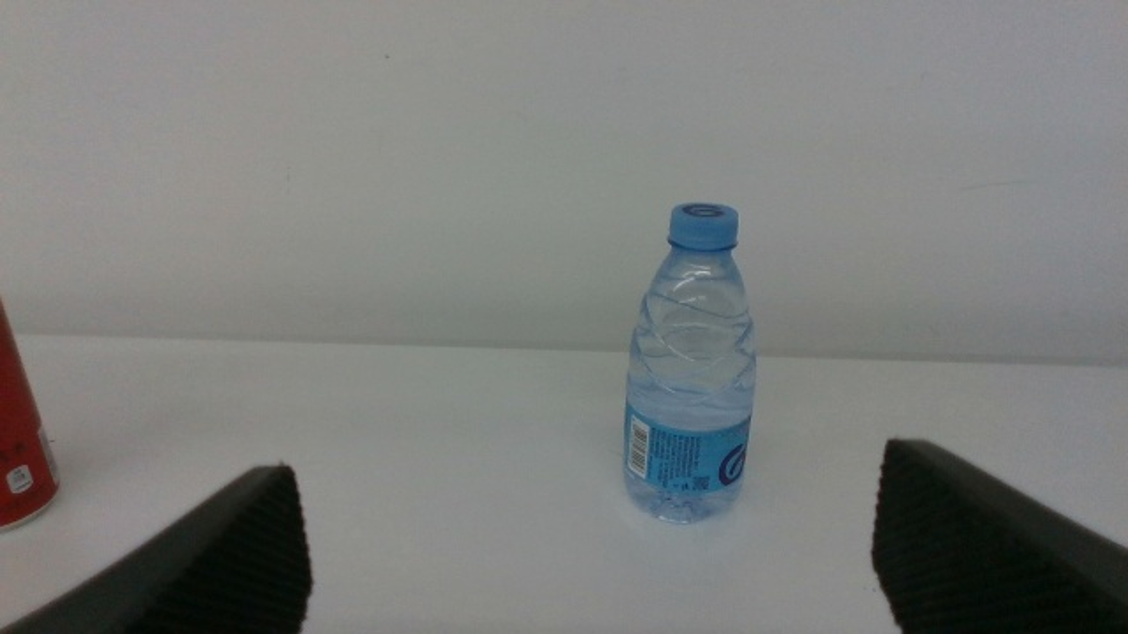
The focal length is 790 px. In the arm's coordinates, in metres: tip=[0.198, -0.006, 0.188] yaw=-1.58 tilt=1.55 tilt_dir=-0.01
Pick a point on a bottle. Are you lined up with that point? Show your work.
Bottle: at (691, 375)
Going straight down, the gripper lands: below the picture
Offset right in the picture ≈ 0.057 m
Offset up in the picture ≈ 0.238 m
Picture right, in the arm's axes = (cos(yaw), sin(yaw)) = (cos(-1.58), sin(-1.58)) = (-0.009, -1.000)
Picture up, in the arm's axes = (-sin(yaw), cos(yaw)) = (1.000, -0.009)
Move = offset right × picture right + offset up × picture up = 0.057 × (-0.009, -1.000) + 0.238 × (1.000, -0.009) = (0.237, -0.059) m
New position = tip + move = (0.198, -0.006) + (0.237, -0.059) = (0.435, -0.065) m
Distance to move = √(0.237² + (-0.059)²) = 0.244 m
Lined up (within 0.02 m)? 0.244 ≥ 0.02, so no
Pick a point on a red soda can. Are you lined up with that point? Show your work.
Red soda can: at (29, 474)
Going straight down, the gripper lands: below the picture
Offset right in the picture ≈ -0.276 m
Offset up in the picture ≈ 0.253 m
Picture right, in the arm's axes = (cos(yaw), sin(yaw)) = (cos(-1.58), sin(-1.58)) = (-0.009, -1.000)
Picture up, in the arm's axes = (-sin(yaw), cos(yaw)) = (1.000, -0.009)
Move = offset right × picture right + offset up × picture up = -0.276 × (-0.009, -1.000) + 0.253 × (1.000, -0.009) = (0.255, 0.274) m
New position = tip + move = (0.198, -0.006) + (0.255, 0.274) = (0.453, 0.268) m
Distance to move = √(0.255² + 0.274²) = 0.374 m
Lined up (within 0.02 m)? 0.374 ≥ 0.02, so no
